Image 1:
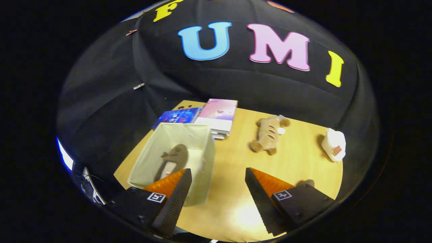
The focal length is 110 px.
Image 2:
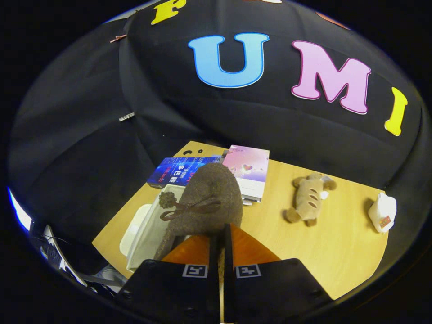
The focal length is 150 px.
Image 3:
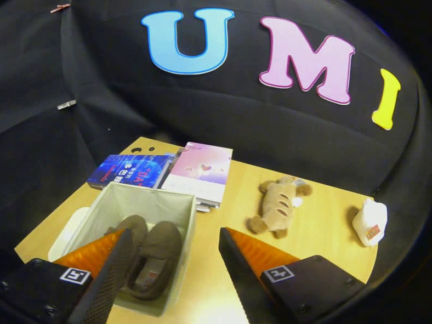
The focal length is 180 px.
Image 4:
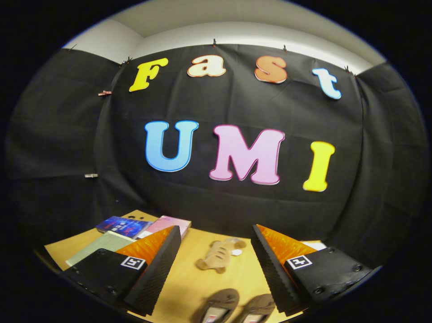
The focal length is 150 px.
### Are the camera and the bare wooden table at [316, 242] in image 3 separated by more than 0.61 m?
no

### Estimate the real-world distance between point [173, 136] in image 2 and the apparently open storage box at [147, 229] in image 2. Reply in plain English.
I get 0.76 m.

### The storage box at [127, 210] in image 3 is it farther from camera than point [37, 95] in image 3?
no

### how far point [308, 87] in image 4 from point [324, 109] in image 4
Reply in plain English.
Roughly 0.17 m.

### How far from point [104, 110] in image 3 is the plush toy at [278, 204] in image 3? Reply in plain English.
It's about 0.92 m.

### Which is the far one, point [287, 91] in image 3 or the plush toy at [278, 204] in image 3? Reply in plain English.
Point [287, 91] in image 3 is the farther one.

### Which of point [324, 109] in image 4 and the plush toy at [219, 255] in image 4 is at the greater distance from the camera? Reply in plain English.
That would be point [324, 109] in image 4.

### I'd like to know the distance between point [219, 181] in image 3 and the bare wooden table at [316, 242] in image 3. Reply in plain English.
Straight line: 0.37 m.

